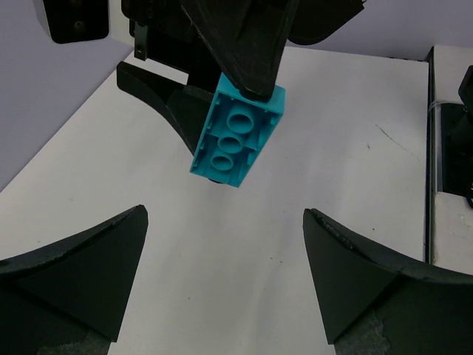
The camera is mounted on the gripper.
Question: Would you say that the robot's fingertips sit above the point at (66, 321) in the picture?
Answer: Yes.

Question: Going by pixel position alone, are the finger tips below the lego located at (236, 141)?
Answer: Yes.

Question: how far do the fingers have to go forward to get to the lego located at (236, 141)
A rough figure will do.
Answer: Looks like 3 cm.

